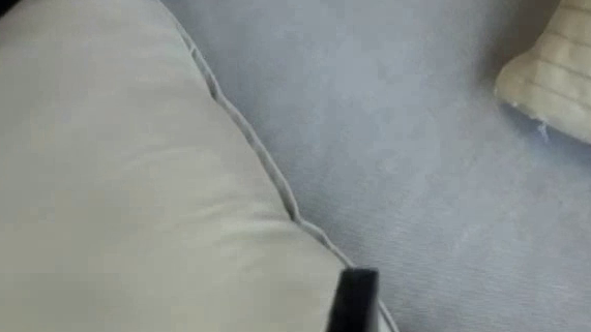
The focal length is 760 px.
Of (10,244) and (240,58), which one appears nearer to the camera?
(10,244)

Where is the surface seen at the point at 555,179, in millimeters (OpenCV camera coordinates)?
(128, 6, 362)

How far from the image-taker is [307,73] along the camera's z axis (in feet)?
1.372

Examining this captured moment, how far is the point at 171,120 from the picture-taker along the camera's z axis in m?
0.328

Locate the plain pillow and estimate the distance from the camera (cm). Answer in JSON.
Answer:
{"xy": [48, 273], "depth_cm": 30.1}

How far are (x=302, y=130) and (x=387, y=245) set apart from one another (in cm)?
7.8

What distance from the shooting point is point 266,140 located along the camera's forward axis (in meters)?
0.421

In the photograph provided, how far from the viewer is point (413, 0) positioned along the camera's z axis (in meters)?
0.403

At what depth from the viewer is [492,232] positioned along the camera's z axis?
0.368 metres

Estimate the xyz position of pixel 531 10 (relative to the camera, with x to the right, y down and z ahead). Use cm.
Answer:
(12.0, -7.9, 38.0)

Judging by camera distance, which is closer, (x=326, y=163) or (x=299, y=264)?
(x=299, y=264)

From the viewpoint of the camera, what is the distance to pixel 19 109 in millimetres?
332

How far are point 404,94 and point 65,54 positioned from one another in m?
0.159

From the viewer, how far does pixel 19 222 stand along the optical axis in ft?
1.019

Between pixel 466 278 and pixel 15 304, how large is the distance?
199 millimetres

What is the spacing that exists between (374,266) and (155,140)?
0.428 ft

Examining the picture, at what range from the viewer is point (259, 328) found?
288mm
